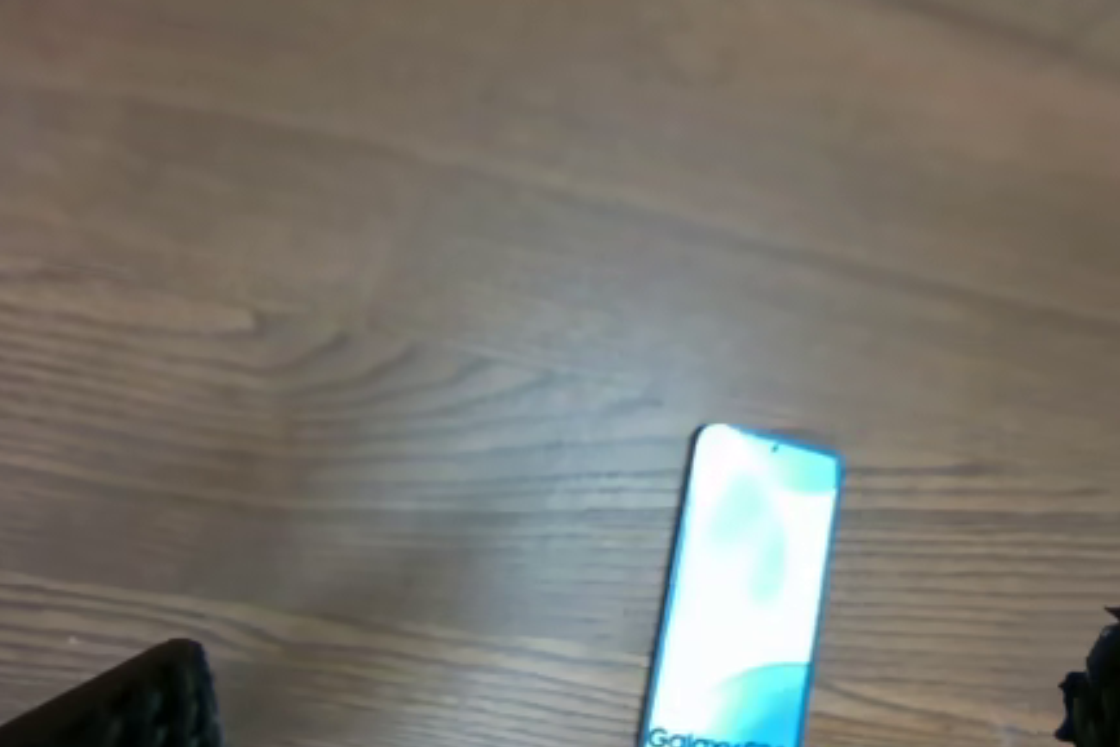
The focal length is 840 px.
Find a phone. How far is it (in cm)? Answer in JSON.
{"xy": [722, 722], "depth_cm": 37.9}
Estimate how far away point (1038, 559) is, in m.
0.442
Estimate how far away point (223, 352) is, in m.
0.358
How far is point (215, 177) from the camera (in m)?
0.368
